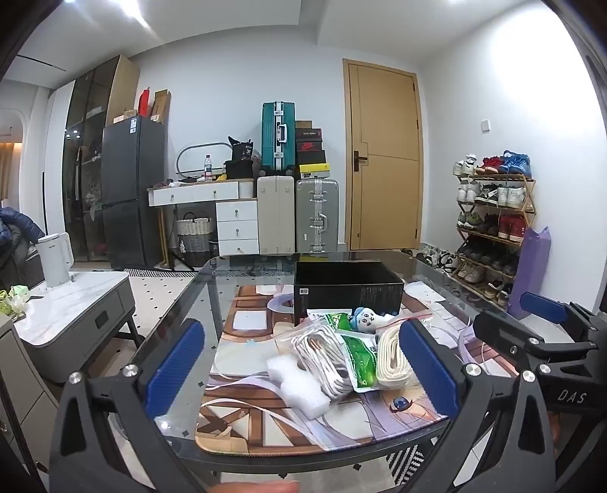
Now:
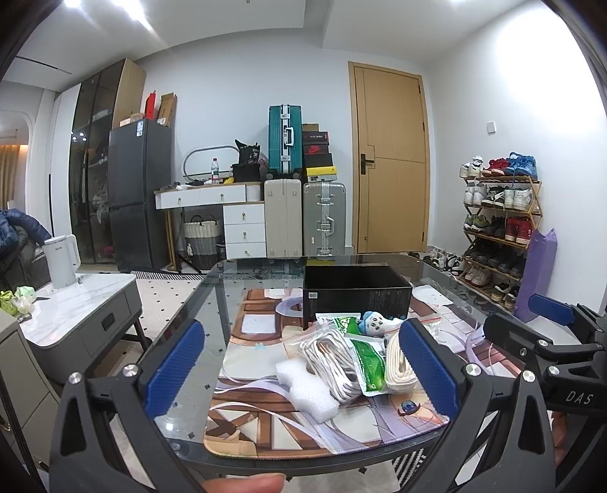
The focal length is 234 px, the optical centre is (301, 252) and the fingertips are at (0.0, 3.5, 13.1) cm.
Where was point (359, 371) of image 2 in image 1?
[350, 367]
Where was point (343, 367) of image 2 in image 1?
[334, 363]
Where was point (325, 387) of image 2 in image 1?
[316, 383]
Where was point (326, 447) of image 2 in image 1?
[318, 444]
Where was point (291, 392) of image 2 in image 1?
[282, 388]
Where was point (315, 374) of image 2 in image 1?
[306, 370]
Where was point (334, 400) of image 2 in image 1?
[325, 396]
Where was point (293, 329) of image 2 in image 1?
[284, 325]
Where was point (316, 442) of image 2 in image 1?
[307, 439]
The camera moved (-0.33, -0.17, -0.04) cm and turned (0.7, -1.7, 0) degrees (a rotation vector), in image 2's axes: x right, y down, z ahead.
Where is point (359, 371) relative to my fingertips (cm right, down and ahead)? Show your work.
In image 1: (350, 367)
Lens distortion: too large to triangulate
Depth ~ 21.6 cm
Right of the camera ~ 6.0 cm
Down from the camera ~ 12.4 cm
Offset = (right, down, depth) - fingertips = (6.0, 12.4, 21.6) - (0.0, 3.5, 13.1) = (6.0, 8.9, 8.5) cm
Between the fingers? no
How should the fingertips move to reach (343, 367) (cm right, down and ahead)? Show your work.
In image 1: (334, 363)
Lens distortion: too large to triangulate
Depth ~ 24.0 cm
Right of the camera ~ 4.8 cm
Down from the camera ~ 13.1 cm
Offset = (right, down, depth) - fingertips = (4.8, 13.1, 24.0) - (0.0, 3.5, 13.1) = (4.8, 9.6, 10.9) cm
Between the fingers? no
